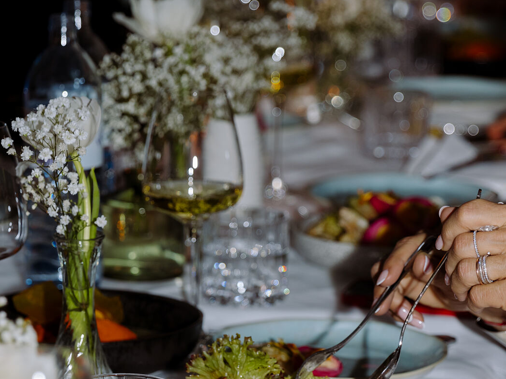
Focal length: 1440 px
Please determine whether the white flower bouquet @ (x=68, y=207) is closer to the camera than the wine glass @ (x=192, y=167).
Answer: Yes.
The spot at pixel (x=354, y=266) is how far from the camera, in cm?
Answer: 173.3 cm.
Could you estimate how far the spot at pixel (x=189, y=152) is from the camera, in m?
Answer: 1.510 m.
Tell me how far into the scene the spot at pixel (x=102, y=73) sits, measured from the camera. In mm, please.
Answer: 1683 mm.
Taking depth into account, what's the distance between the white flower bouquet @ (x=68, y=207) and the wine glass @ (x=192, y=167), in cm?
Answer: 40.6 cm.
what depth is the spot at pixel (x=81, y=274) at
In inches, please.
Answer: 45.9 in.
